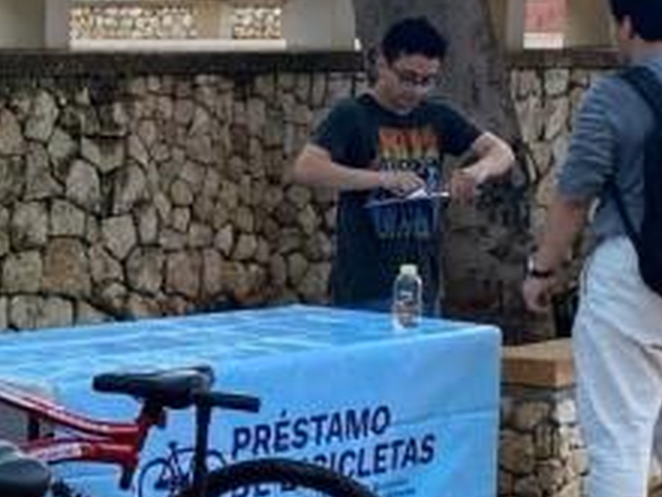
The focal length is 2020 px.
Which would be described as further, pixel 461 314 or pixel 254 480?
pixel 461 314

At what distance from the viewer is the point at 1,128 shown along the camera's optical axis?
282 inches

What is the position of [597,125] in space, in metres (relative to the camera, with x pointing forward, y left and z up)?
(5.40, -0.68, 0.32)

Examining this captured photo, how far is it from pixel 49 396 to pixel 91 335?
3.40 feet

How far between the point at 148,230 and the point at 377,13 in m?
1.23

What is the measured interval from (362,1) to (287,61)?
99cm

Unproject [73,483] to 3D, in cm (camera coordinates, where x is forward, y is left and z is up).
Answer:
(461, 59, -54)

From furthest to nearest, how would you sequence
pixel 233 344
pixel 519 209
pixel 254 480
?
pixel 519 209 → pixel 233 344 → pixel 254 480

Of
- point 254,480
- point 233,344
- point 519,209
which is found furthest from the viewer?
point 519,209

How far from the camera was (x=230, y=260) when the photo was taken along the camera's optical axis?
8186mm

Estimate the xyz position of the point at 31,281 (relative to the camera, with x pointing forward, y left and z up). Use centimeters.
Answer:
(731, 109, -12)

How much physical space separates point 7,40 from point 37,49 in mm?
149

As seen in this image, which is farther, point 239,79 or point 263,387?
point 239,79

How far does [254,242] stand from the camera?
8.29 metres

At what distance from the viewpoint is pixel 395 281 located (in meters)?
6.28

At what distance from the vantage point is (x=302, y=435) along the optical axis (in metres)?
5.13

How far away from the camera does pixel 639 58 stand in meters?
5.49

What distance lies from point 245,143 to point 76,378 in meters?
3.57

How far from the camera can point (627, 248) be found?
17.9 ft

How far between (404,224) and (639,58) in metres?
1.32

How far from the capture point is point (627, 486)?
551 centimetres

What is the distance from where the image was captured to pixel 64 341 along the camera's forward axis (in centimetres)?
540

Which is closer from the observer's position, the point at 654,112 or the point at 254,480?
the point at 254,480
